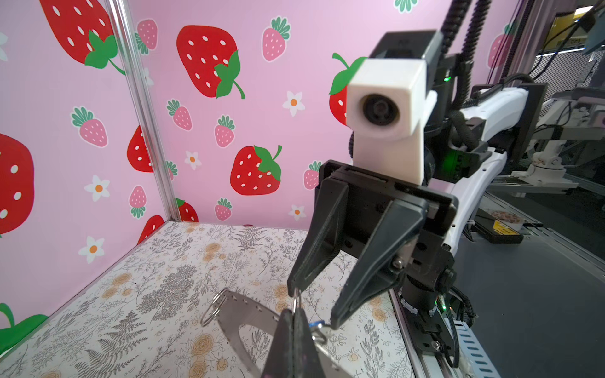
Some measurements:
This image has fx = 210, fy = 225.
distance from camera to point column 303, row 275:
13.2cm.
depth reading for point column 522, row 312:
43.5cm.
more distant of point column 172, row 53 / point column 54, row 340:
Point column 172, row 53.
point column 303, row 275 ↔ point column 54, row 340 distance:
57.0cm.
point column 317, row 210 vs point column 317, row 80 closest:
Point column 317, row 210.
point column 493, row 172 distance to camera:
36.0cm.
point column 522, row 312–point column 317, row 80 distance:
67.5cm.
